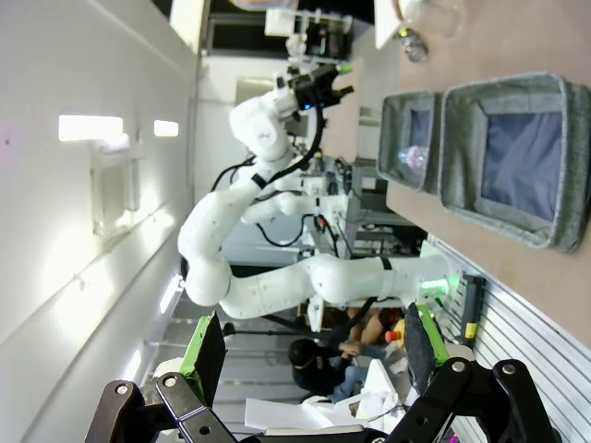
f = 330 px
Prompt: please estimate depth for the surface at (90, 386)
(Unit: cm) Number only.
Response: 217.7

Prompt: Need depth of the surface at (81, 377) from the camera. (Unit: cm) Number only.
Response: 207.5

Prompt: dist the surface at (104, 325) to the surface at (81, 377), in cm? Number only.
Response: 60.6

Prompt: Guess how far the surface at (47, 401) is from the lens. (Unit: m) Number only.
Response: 1.580

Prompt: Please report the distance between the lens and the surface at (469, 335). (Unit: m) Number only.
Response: 0.739

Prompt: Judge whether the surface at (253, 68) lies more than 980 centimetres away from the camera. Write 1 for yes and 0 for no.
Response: 0

